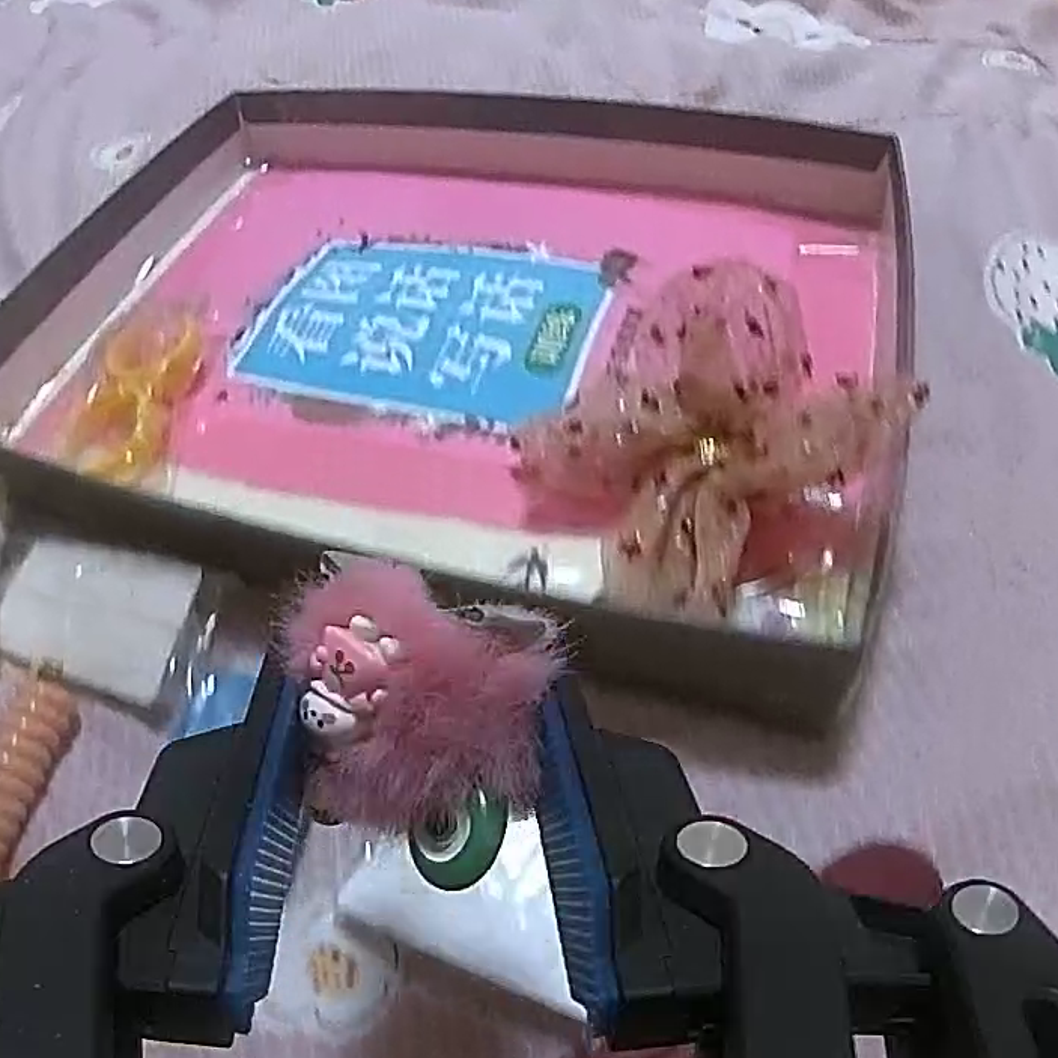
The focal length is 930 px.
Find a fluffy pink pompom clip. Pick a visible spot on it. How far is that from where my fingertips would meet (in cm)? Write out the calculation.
Where the fingertips would meet: pixel (424, 692), depth ≈ 12.9 cm
Fluffy pink pompom clip: pixel (420, 702), depth ≈ 10.1 cm
Ahead = object depth − fingertip depth = 10.1 − 12.9 = -2.8 cm
Right of the fingertips ≈ -0.1 cm
Down from the fingertips ≈ -0.7 cm
Straight-line distance = √(ahead² + right² + down²) = √((-2.8)² + (-0.1)² + (-0.7)²) = 2.9 cm
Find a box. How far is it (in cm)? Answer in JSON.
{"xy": [411, 274], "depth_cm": 34.3}
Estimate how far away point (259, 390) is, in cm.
31.8
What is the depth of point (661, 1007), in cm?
6.4
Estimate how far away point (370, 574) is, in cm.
11.4
